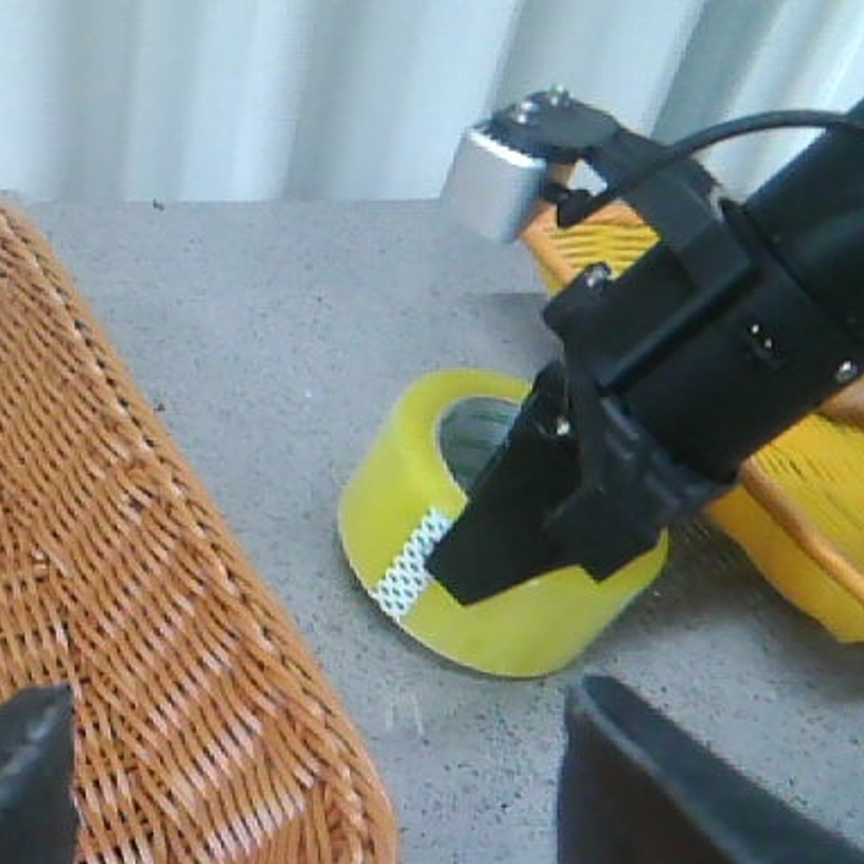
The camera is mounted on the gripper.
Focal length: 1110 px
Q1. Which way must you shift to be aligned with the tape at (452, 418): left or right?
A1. right

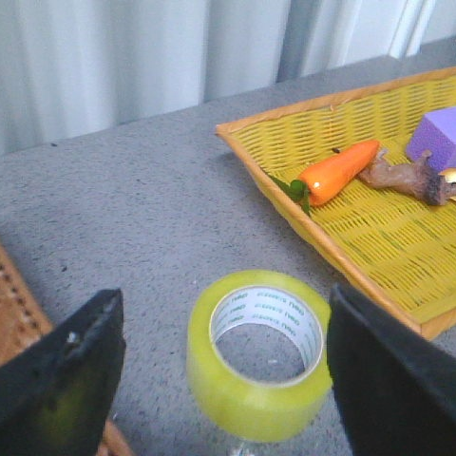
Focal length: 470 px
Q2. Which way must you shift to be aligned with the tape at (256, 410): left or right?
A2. right

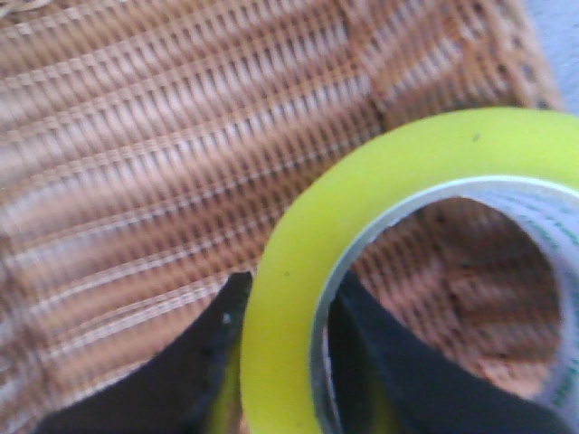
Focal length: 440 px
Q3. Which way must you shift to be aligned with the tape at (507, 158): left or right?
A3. right

